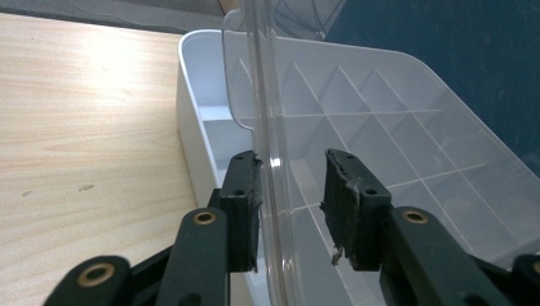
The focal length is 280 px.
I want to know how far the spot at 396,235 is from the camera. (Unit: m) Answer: Roughly 0.066 m
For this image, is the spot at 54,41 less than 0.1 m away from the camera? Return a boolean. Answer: False
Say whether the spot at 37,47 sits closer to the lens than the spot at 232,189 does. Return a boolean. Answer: False
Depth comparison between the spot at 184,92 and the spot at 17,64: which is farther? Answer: The spot at 17,64
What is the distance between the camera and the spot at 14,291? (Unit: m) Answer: Roughly 0.152 m
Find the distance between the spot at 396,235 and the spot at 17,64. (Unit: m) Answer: Roughly 0.314 m
